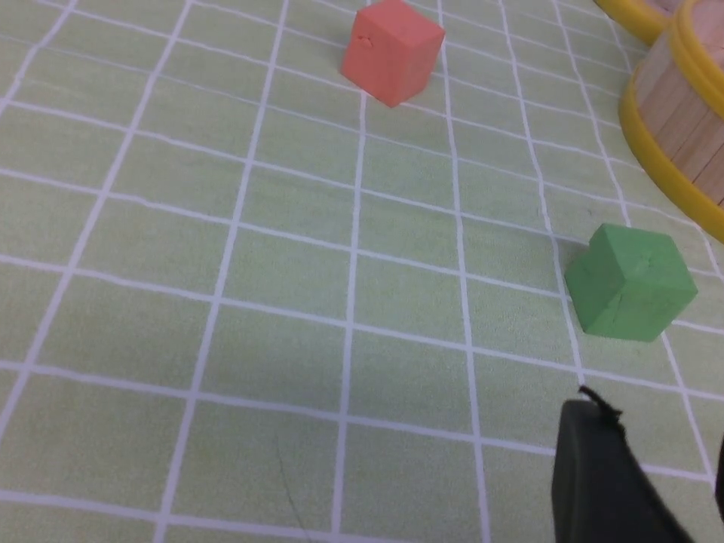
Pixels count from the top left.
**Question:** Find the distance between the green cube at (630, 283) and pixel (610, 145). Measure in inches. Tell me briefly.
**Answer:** Somewhere around 6.4 inches.

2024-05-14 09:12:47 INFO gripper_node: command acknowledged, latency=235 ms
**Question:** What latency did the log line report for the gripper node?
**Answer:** The log line reported a latency of 235 ms.

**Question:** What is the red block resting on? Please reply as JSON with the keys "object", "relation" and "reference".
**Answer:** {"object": "red block", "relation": "on", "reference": "green surface with white grid lines"}

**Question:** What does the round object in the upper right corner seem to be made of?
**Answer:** Its side looks like wood, with yellow trim along the edges.

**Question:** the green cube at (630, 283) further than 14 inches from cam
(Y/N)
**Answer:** N

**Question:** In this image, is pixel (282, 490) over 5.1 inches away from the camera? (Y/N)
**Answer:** Y

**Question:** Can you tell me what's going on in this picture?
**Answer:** A close-up view shows two small colored blocks on a pale green surface with a white grid, with a round wood-toned object with yellow edges at the upper right and dark gripper parts at the lower right.

